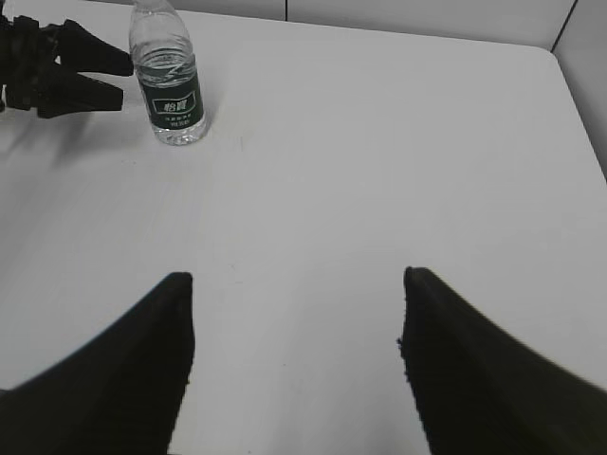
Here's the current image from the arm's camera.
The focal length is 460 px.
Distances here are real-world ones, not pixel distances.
The straight-line distance between point (62, 222) and point (358, 172) is 28.8 cm.
Looking at point (248, 234) and point (423, 297), what sits nearer the lens is point (423, 297).
The distance from the camera to point (177, 292) is 10.3 cm.
Out of point (42, 43) and point (358, 172), the one further from the camera is point (358, 172).
Of point (150, 430) and point (62, 222), the camera is farther from point (62, 222).
The direct distance between point (423, 297) and point (150, 430) works out to 6.2 cm.
A straight line from point (177, 292) to point (42, 43) would be 39.6 cm long.
